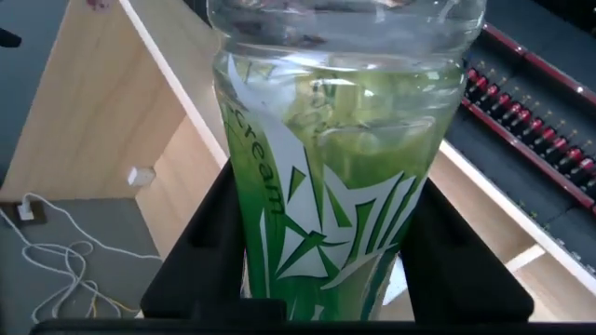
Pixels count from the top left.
Query: camera to the spot at column 129, row 248 longer than camera to the spot at column 60, row 268?
Result: yes
Query: What's the distance to the spot at column 166, row 143 from the camera position? Use meters. No need to be exact.
Result: Looks like 1.4 meters.
Query: the depth at the spot at column 104, row 258? Use meters. No need to be exact.
Result: About 1.2 meters from the camera.
Query: How much distance separates the camera from the spot at column 530, row 207? Use meters. No need to be exact.
Result: I'd estimate 1.8 meters.
Query: How far would I have to move to get from the spot at column 166, row 143 to the spot at column 103, row 276 in a straight line? Use meters. No need to be exact.
Result: Around 0.6 meters, point to point.
Query: Distance from the spot at column 104, row 258 to the spot at column 129, row 248? Use meters. No need to be exact.
Result: Approximately 0.1 meters.
Query: Find the distance between the spot at column 161, row 179 and the camera. Use meters. No need to be exact.
Result: Roughly 1.5 meters.
